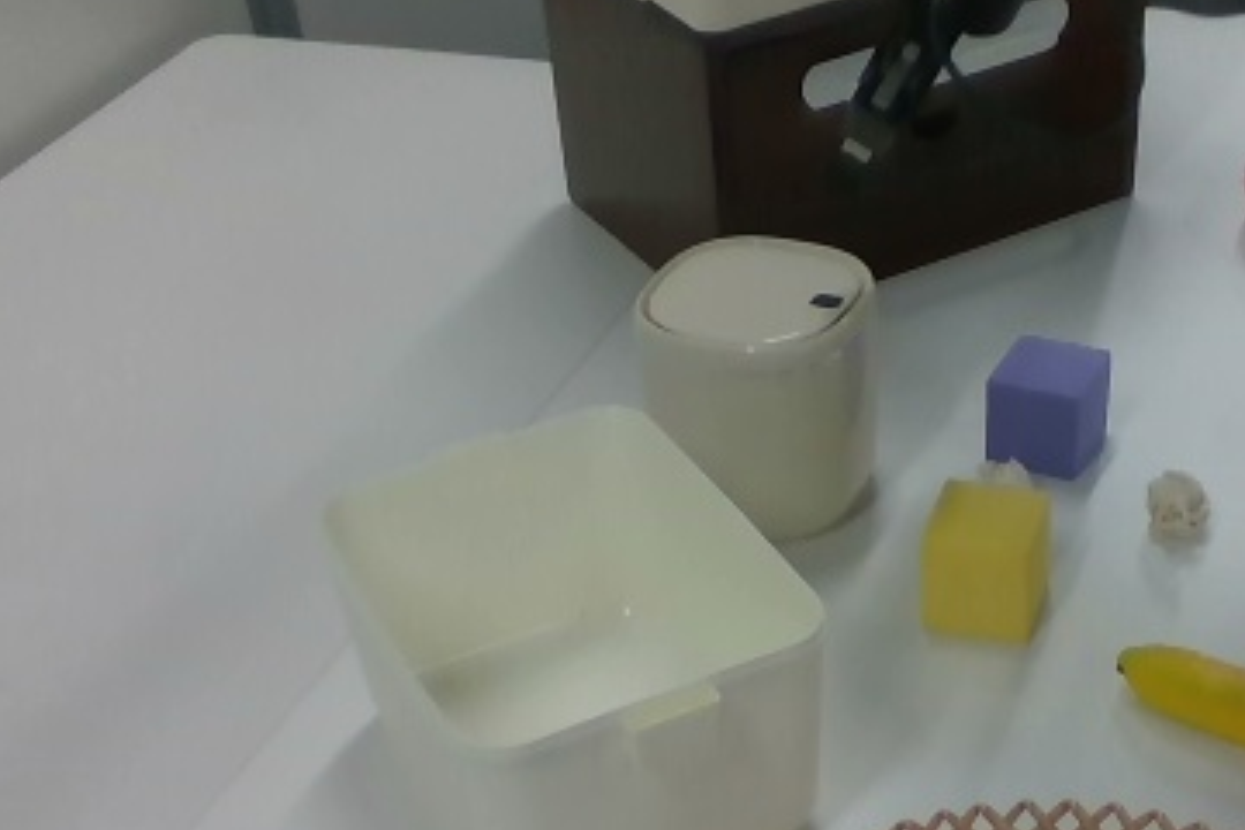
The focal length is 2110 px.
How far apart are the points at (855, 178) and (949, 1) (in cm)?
13.3
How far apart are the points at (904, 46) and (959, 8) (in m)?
0.04
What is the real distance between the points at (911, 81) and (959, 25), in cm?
4.1
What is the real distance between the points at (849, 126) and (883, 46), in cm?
4.4
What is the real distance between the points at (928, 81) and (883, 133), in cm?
3.7
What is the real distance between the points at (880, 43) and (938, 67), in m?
0.03
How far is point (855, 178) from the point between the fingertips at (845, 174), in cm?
1.9
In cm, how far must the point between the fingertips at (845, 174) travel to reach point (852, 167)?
2.2
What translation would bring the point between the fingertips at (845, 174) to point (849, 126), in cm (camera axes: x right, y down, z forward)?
-0.1, -1.4, -6.2
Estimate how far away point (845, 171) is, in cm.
115.1
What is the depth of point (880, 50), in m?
1.09
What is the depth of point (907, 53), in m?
1.06
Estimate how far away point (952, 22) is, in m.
1.05
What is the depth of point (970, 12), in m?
1.04
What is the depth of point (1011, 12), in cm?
105.6
